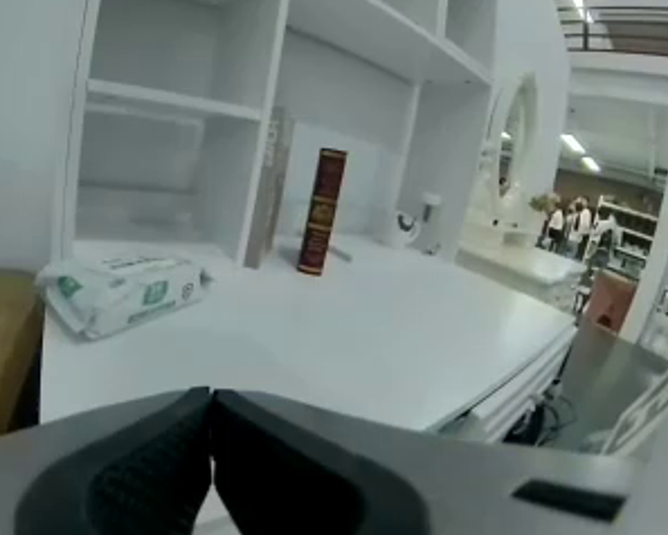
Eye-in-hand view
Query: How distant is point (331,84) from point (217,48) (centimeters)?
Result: roughly 34.4 centimeters
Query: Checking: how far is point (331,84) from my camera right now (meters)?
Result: About 0.838 meters from the camera.
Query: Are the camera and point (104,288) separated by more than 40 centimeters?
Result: no
